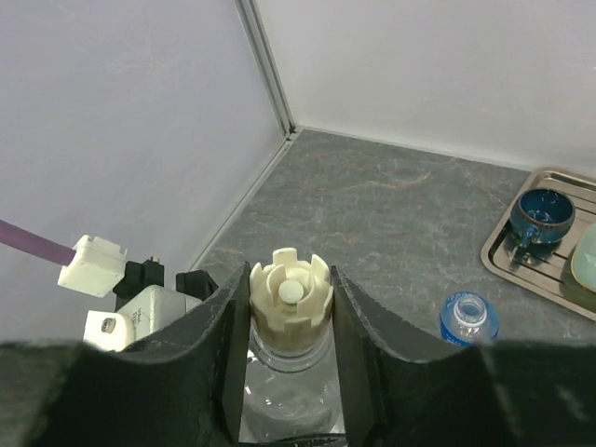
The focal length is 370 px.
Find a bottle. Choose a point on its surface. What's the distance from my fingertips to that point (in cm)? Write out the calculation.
Where the fingertips would meet: pixel (291, 275), depth ≈ 14.9 cm
Bottle: pixel (468, 318), depth ≈ 37.5 cm
Forward = object depth − fingertip depth = 37.5 − 14.9 = 22.6 cm
Right of the fingertips ≈ 18.1 cm
Down from the fingertips ≈ 7.7 cm
Total distance = √(forward² + right² + down²) = √(22.6² + 18.1² + 7.7²) = 30.0 cm
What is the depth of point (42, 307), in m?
0.574
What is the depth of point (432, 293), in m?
0.596
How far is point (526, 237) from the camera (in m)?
0.576
